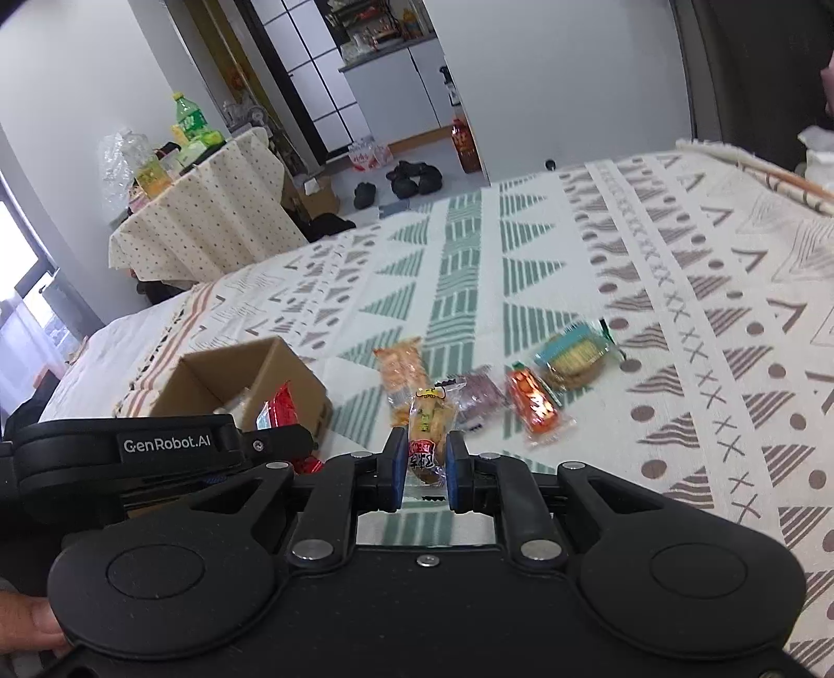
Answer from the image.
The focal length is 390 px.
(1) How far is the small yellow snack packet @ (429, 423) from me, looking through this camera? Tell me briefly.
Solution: The range from the camera to the small yellow snack packet @ (429, 423) is 13.2 centimeters.
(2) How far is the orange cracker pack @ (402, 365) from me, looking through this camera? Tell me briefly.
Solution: The range from the camera to the orange cracker pack @ (402, 365) is 33.5 centimeters.
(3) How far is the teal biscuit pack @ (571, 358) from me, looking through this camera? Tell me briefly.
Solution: The range from the camera to the teal biscuit pack @ (571, 358) is 27.9 centimeters.
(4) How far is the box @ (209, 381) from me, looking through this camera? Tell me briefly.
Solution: The range from the camera to the box @ (209, 381) is 35.9 centimeters.
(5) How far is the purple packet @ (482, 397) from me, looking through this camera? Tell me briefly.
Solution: The range from the camera to the purple packet @ (482, 397) is 27.7 centimeters.
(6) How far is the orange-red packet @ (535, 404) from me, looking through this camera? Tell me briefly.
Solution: The range from the camera to the orange-red packet @ (535, 404) is 26.2 centimeters.
